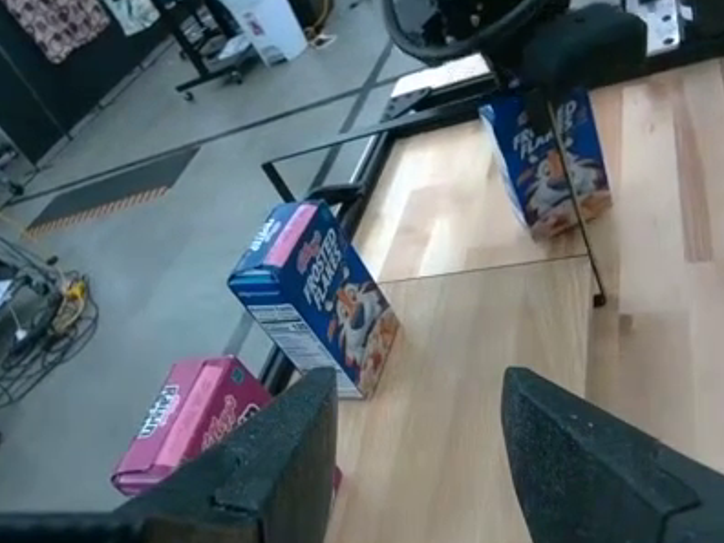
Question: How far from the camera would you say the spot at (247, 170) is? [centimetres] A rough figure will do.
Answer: 324 cm

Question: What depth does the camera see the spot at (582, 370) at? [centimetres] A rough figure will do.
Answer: 35 cm

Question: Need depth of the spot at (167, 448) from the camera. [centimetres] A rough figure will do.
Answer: 27 cm

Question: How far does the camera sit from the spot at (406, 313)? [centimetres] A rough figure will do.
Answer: 45 cm

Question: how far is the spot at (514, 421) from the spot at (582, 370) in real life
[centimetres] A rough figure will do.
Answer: 27 cm

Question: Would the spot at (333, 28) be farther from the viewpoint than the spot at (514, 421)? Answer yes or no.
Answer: Yes

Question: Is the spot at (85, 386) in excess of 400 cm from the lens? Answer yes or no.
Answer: No

